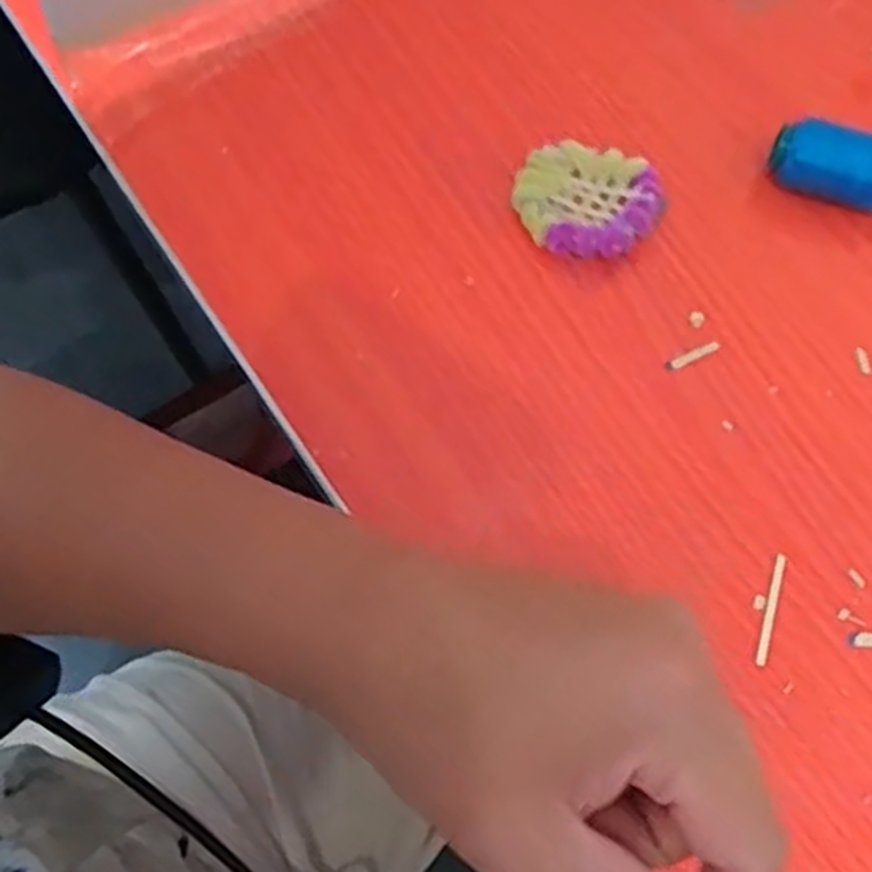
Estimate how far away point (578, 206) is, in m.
0.385
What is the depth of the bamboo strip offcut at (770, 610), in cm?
32.7
